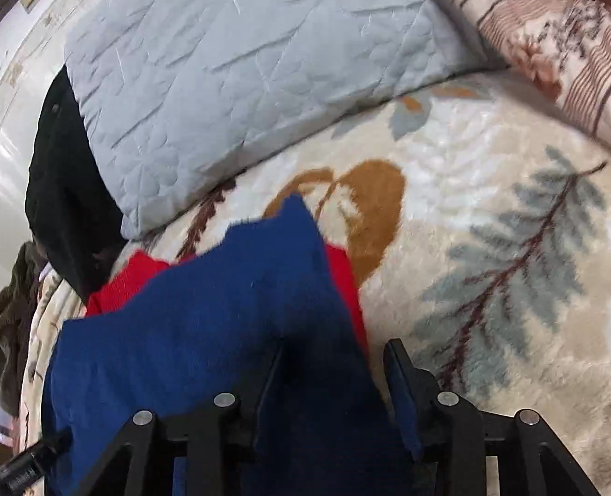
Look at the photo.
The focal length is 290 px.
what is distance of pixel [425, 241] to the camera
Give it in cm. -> roughly 13.7 cm
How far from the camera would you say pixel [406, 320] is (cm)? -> roughly 12.1 cm
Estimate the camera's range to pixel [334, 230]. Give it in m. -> roughly 0.174 m
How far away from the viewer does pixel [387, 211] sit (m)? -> roughly 0.161 m
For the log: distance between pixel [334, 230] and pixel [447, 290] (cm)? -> roughly 8.0 cm
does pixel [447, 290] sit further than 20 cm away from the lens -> no
